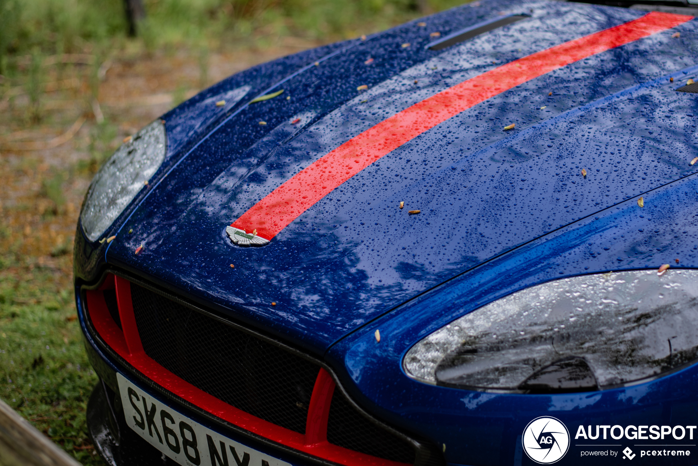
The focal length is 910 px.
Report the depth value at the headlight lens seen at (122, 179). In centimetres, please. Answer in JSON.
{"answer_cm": 234}

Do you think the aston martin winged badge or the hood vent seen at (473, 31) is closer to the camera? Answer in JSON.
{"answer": "aston martin winged badge"}

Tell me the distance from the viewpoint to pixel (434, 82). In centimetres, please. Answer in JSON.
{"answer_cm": 230}

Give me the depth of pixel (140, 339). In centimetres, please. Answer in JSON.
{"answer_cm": 207}

